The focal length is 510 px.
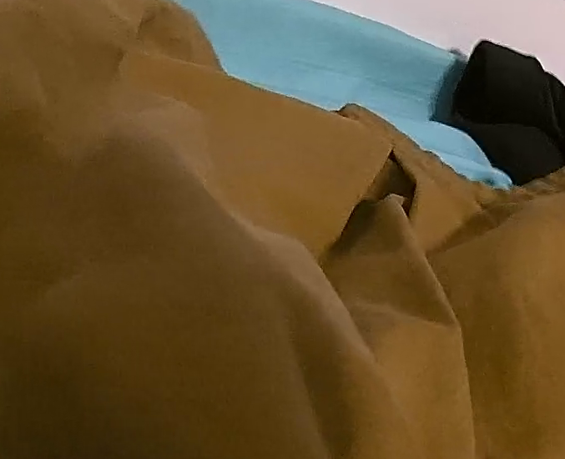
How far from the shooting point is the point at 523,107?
0.325 meters

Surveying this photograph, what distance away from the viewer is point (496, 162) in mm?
321

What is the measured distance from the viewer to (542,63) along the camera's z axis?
0.372 meters

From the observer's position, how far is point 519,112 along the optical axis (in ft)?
1.072

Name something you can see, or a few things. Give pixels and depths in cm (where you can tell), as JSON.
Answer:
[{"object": "black garment", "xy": [552, 125], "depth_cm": 31.3}, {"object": "large mustard-brown garment", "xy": [110, 359]}]

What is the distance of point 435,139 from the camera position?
30.4 cm

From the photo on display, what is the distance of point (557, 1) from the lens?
33.4cm

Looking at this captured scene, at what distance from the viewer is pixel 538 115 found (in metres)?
0.318

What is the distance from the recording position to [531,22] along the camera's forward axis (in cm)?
34.8
